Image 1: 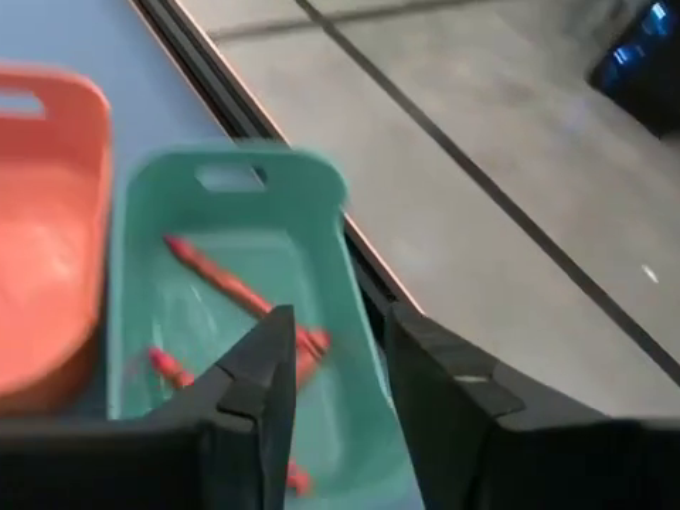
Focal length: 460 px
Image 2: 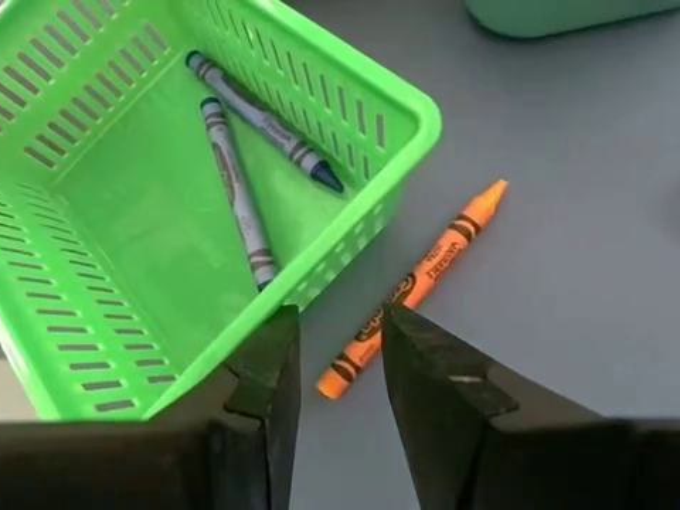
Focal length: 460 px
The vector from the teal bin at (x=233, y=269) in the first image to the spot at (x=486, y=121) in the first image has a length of 1877 mm.
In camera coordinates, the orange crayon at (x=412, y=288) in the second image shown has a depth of 155 mm.
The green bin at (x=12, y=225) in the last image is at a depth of 150 mm.
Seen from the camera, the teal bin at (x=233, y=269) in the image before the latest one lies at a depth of 240 mm.
